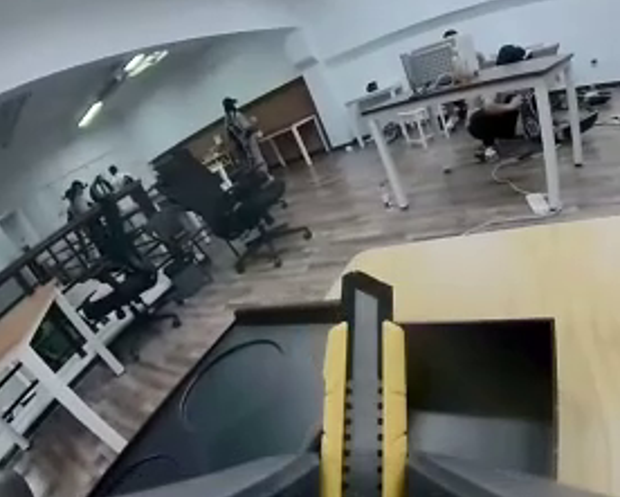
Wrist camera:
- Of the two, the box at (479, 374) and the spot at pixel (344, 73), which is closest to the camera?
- For the box at (479, 374) versus the spot at pixel (344, 73), closer to the camera is the box at (479, 374).
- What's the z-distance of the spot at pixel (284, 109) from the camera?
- From the lens, the spot at pixel (284, 109) is about 565 cm away.
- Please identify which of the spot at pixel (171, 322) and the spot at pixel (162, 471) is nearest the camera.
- Of the spot at pixel (171, 322) and the spot at pixel (162, 471), the camera is closer to the spot at pixel (162, 471).
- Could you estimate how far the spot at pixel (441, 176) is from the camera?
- Measured from the camera, the spot at pixel (441, 176) is 267 cm away.
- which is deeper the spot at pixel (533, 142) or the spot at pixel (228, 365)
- Between the spot at pixel (533, 142) and the spot at pixel (228, 365), the more distant from the lens is the spot at pixel (533, 142).
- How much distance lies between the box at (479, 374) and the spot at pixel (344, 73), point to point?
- From the box at (479, 374) to the spot at pixel (344, 73) it is 570 cm.
